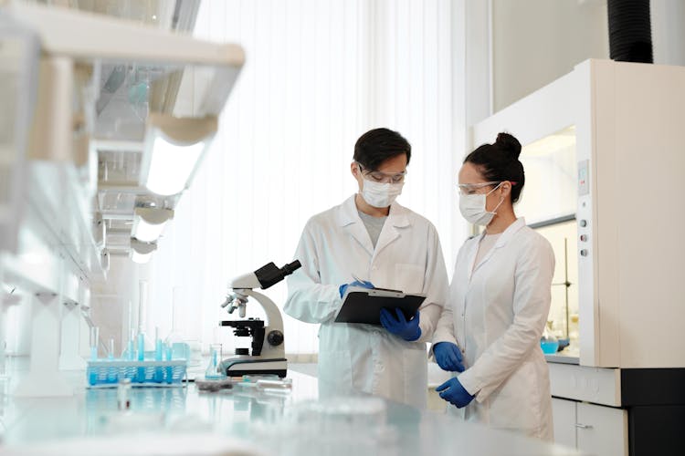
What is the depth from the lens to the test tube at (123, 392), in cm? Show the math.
Opposite edges: (124, 378), (123, 410)
Actual size across the line of sight ≈ 6.5 cm
Apparent size = sqrt((124 - 123)^2 + (410 - 378)^2) = 32 px
Focal length ≈ 750 px
Depth = focal length * actual size / apparent size = 750 * 6.5 / 32 = 152.3 cm
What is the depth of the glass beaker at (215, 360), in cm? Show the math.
Opposite edges: (213, 344), (214, 378)
Actual size across the line of sight ≈ 10.4 cm
Apparent size = sqrt((214 - 213)^2 + (378 - 344)^2) = 34 px
Depth = focal length * actual size / apparent size = 750 * 10.4 / 34 = 229.4 cm
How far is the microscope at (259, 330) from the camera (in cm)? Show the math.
Opposite edges: (270, 262), (255, 375)
Actual size across the line of sight ≈ 36.1 cm
Apparent size = sqrt((270 - 255)^2 + (375 - 262)^2) = 114 px
Depth = focal length * actual size / apparent size = 750 * 36.1 / 114 = 237.5 cm
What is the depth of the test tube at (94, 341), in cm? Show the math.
Opposite edges: (95, 326), (94, 359)
Actual size across the line of sight ≈ 9.0 cm
Apparent size = sqrt((95 - 94)^2 + (359 - 326)^2) = 33 px
Depth = focal length * actual size / apparent size = 750 * 9.0 / 33 = 204.5 cm
